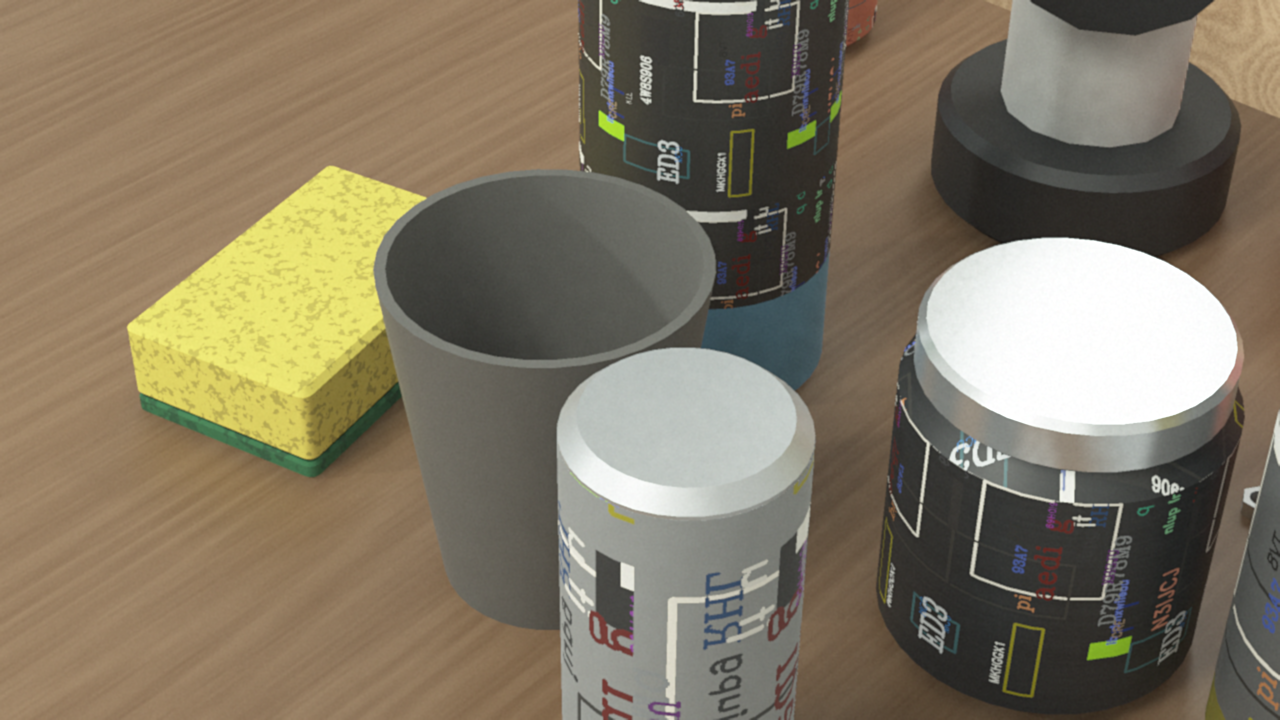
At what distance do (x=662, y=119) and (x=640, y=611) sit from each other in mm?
190

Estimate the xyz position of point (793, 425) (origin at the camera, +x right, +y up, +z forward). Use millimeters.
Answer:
(31, -13, 436)

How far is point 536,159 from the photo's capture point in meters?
0.76

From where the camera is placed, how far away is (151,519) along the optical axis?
0.61 m

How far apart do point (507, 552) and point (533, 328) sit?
7.0 centimetres

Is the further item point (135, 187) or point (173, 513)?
point (135, 187)

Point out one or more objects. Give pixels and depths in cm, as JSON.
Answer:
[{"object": "sponge", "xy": [281, 330], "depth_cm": 62.7}]

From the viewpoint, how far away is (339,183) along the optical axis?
0.69 meters

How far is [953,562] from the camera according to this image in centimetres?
53.0

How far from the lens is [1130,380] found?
0.51m

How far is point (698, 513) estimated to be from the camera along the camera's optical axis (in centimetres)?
42.1

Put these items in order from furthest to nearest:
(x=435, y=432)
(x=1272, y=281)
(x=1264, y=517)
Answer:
(x=1272, y=281) → (x=435, y=432) → (x=1264, y=517)

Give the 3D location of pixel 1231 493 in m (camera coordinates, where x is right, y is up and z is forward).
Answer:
(0.172, -0.039, 0.624)

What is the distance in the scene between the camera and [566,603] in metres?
0.46

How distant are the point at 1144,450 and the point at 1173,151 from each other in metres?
0.23

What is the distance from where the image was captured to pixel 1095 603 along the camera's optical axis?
523mm

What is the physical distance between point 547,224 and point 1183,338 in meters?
0.17

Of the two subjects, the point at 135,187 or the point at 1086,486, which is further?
the point at 135,187
